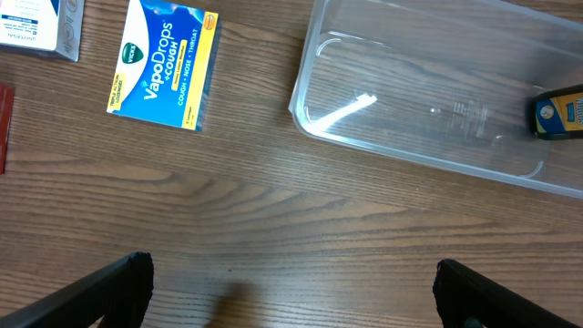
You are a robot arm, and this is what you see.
tool-frame planar end effector move to the container near (425, 69) (inches): 5.8 right, 0.9 up
TCP approach offset of the container near (425, 69) (inches): 10.5
